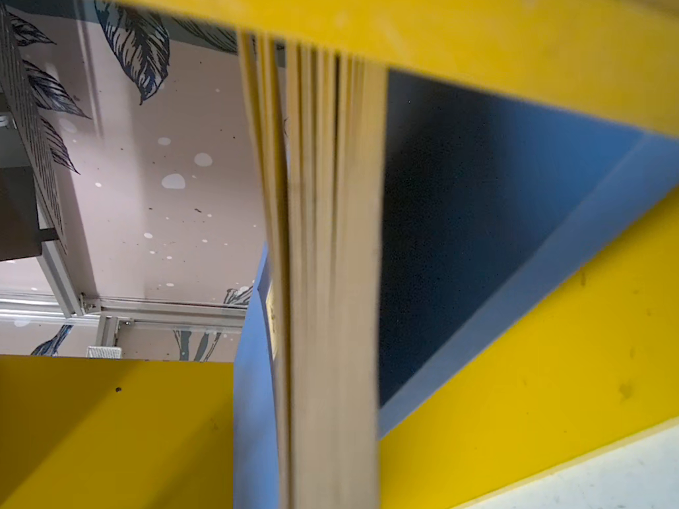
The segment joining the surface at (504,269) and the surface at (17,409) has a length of 52.3 centimeters.
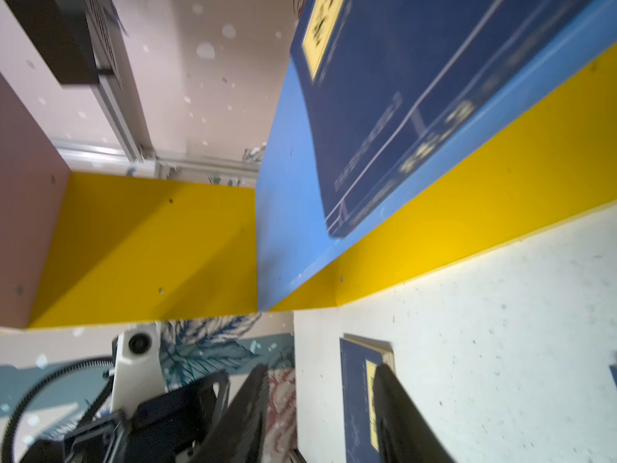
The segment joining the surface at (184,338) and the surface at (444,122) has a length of 76.1 centimeters.
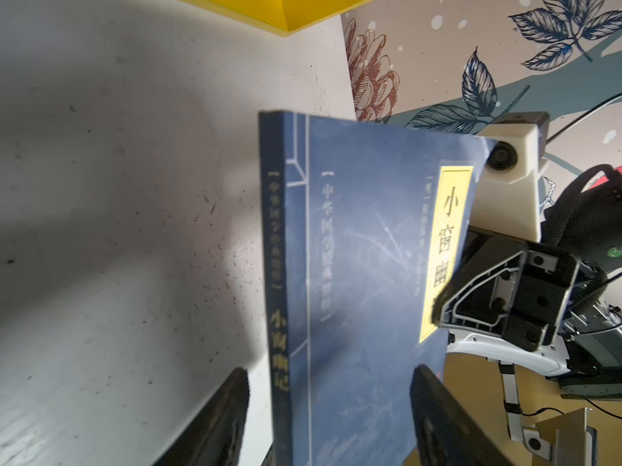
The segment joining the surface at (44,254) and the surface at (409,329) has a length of 16.9 centimeters.
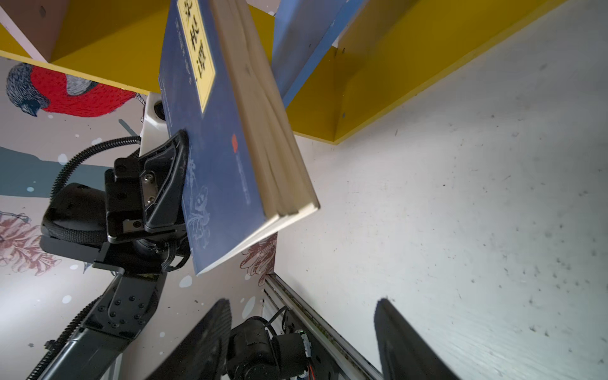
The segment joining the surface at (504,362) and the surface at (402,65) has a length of 29.8 centimeters.
